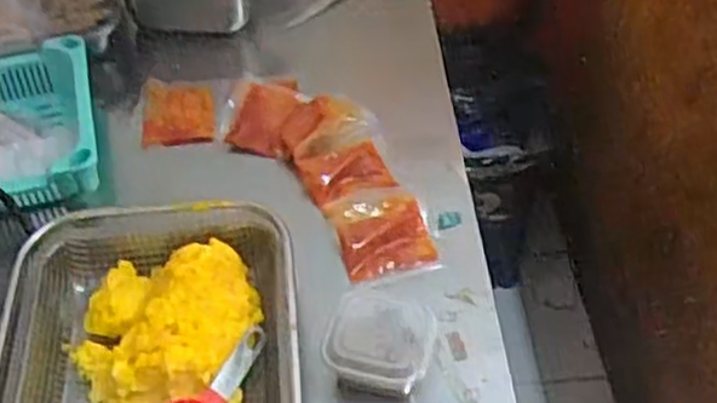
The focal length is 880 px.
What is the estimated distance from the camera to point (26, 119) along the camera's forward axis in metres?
0.833

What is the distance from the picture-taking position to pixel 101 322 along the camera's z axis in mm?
651

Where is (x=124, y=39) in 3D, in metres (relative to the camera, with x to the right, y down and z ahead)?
(-0.230, -0.159, 0.861)

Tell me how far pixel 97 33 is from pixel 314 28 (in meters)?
0.219

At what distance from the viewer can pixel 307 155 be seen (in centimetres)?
78.0

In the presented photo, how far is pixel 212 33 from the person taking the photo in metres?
0.925

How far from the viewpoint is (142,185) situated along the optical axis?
32.16 inches

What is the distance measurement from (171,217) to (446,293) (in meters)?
0.221

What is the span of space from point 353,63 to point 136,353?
44.5cm

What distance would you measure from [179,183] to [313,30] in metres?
0.227

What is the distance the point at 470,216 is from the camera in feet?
2.455

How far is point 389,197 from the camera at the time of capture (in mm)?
739

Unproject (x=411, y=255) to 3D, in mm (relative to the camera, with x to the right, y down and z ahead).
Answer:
(43, 44, 713)

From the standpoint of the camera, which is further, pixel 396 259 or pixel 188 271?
pixel 396 259

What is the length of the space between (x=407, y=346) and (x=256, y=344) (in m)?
0.108

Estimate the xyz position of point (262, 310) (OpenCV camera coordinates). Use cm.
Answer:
(-7.1, 8.0, 64.5)

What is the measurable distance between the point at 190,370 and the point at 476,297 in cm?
22.9

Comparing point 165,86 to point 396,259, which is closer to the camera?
point 396,259

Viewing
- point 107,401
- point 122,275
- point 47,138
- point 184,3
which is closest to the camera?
point 107,401

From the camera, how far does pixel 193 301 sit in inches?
24.41

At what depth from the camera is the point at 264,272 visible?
669mm

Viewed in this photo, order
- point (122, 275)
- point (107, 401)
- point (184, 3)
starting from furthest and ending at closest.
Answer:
point (184, 3)
point (122, 275)
point (107, 401)
